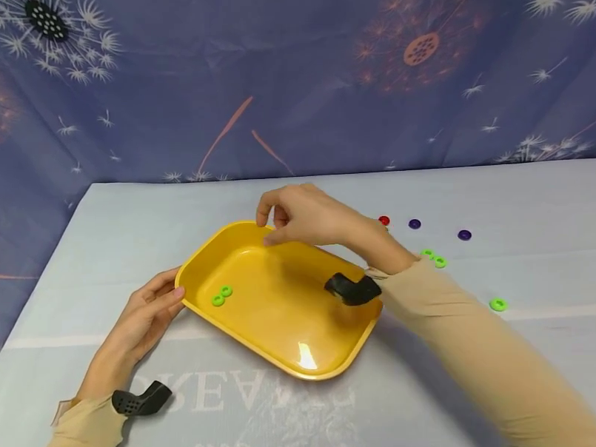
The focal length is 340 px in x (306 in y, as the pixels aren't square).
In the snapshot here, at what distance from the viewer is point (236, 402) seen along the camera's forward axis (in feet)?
1.271

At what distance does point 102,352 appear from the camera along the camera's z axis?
36.8cm

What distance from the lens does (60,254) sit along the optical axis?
52.6cm

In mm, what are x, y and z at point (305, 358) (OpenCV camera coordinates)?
(8, 178, 405)

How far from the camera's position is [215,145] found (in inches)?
21.45

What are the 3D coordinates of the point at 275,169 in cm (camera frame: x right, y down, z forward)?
(-4.2, -10.7, 61.8)

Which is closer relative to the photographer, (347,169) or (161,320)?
(161,320)

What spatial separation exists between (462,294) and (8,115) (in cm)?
63.2

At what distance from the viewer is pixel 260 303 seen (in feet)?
1.527

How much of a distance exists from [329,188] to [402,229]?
0.502 ft

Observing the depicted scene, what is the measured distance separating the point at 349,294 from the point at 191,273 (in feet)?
0.711

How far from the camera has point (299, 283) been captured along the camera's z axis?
0.486 metres

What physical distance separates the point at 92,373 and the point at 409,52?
0.551 metres

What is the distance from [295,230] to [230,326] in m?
0.192

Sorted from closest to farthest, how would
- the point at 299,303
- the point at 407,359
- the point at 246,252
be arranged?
the point at 407,359 → the point at 299,303 → the point at 246,252

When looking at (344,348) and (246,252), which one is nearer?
(344,348)

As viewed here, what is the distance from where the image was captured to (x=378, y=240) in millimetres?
322

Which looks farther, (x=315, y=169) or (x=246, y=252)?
(x=315, y=169)

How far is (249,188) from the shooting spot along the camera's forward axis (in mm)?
663

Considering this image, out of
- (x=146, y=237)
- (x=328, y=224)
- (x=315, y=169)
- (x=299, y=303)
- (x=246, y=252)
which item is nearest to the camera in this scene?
(x=328, y=224)

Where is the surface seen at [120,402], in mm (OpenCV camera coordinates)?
(-190, 213, 345)

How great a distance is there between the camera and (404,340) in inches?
16.98

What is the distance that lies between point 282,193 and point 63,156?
1.451ft
